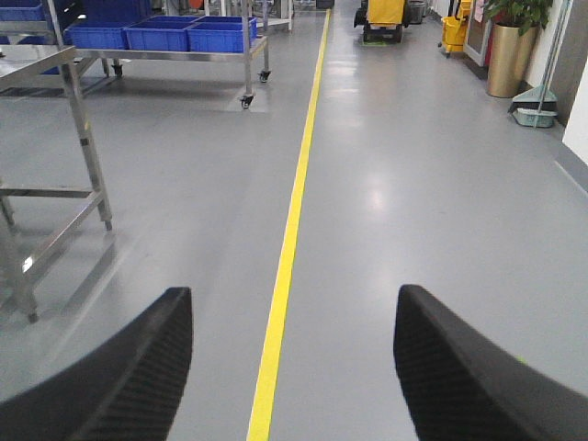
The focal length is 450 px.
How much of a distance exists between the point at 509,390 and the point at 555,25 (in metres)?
3.92

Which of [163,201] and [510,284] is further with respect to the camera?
[163,201]

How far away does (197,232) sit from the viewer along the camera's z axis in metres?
2.02

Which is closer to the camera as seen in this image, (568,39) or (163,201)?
(163,201)

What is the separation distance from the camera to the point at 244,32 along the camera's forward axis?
3.29 meters

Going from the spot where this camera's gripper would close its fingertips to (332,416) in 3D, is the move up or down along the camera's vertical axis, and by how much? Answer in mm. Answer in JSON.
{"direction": "down", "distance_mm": 550}

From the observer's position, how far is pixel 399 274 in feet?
5.82

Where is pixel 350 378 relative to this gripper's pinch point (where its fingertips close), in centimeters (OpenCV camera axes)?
(16.9, 48.9, 123.2)

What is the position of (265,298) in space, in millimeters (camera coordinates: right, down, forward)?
(-104, 342, 1655)

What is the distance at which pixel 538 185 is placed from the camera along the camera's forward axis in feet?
7.97

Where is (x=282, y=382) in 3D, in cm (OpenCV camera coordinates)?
(-3.2, 52.5, 133.9)

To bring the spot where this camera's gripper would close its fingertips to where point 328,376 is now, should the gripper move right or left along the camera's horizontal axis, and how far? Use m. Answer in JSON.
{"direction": "right", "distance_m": 0.104}

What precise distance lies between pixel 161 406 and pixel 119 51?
149.53 inches

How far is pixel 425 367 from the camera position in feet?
0.32

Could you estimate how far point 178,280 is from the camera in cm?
174.1

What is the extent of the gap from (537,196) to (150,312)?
2571mm

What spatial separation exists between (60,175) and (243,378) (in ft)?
5.79

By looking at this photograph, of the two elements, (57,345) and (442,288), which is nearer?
(57,345)

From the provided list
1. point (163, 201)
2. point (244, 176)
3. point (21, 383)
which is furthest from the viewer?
point (244, 176)

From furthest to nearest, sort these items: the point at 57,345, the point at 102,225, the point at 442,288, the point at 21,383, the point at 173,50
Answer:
the point at 173,50 > the point at 102,225 > the point at 442,288 > the point at 57,345 > the point at 21,383

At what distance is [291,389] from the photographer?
4.331 ft

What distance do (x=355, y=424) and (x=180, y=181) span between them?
5.341 ft

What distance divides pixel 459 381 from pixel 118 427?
2.28 inches

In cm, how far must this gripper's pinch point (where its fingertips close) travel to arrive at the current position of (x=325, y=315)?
150.4

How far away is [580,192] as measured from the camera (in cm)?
236.4

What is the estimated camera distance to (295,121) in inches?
128.41

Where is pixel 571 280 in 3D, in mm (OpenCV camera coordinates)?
(1068, 293, 1753)
